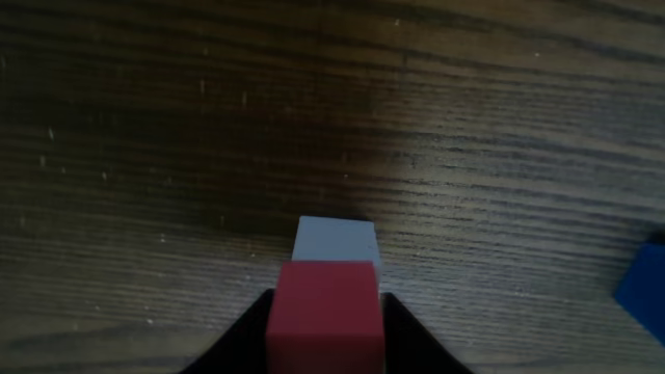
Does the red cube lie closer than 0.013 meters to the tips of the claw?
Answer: no
